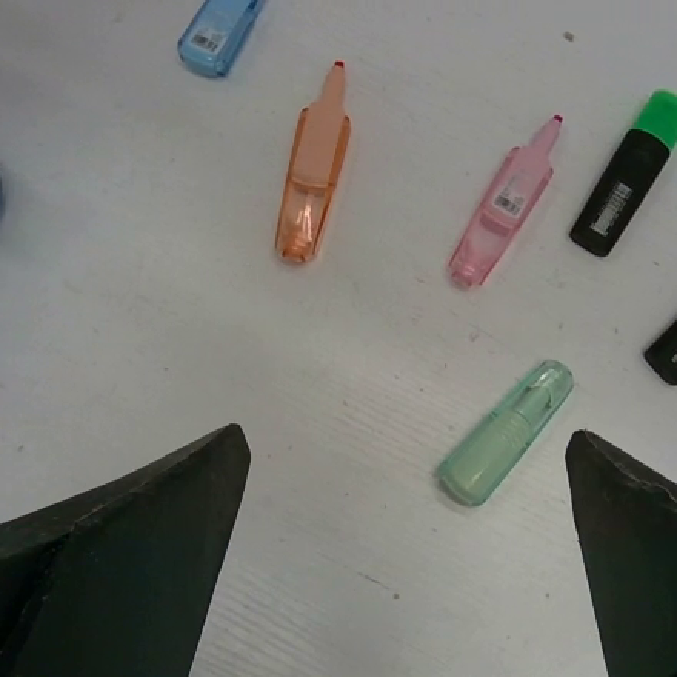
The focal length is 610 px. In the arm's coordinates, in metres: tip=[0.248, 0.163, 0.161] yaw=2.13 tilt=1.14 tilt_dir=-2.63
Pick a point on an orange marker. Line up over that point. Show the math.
Orange marker: pixel (314, 168)
Where the gripper would land: (383, 485)
Error right in the picture ≈ -0.041 m
Error up in the picture ≈ 0.157 m
Picture right, in the arm's axes = (cos(yaw), sin(yaw)) = (cos(2.13), sin(2.13)) = (-0.531, 0.848)
Picture up, in the arm's axes = (-sin(yaw), cos(yaw)) = (-0.848, -0.531)
Move = error right × picture right + error up × picture up = -0.041 × (-0.531, 0.848) + 0.157 × (-0.848, -0.531) = (-0.111, -0.118) m
Goal = tip + move = (0.248, 0.163) + (-0.111, -0.118) = (0.137, 0.045) m
Distance to move = √((-0.111)² + (-0.118)²) = 0.162 m
Lined up to begin with (within 0.02 m)? 0.162 ≥ 0.02, so no
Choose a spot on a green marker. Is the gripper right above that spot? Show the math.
Green marker: pixel (505, 431)
Where the gripper would land: (383, 485)
Error right in the picture ≈ 0.057 m
Error up in the picture ≈ 0.026 m
Picture right, in the arm's axes = (cos(yaw), sin(yaw)) = (cos(2.13), sin(2.13)) = (-0.531, 0.848)
Picture up, in the arm's axes = (-sin(yaw), cos(yaw)) = (-0.848, -0.531)
Move = error right × picture right + error up × picture up = 0.057 × (-0.531, 0.848) + 0.026 × (-0.848, -0.531) = (-0.052, 0.035) m
Goal = tip + move = (0.248, 0.163) + (-0.052, 0.035) = (0.196, 0.198) m
Distance to move = √((-0.052)² + 0.035²) = 0.063 m
Lined up (within 0.02 m)? 0.063 ≥ 0.02, so no
